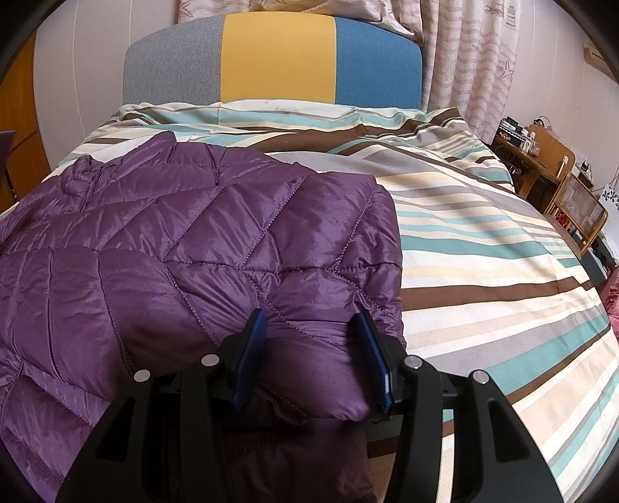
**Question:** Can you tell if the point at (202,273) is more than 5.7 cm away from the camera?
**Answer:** yes

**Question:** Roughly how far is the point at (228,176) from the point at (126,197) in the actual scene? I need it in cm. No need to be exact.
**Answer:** Straight line: 10 cm.

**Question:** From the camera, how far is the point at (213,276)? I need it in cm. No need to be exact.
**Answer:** Approximately 12 cm.

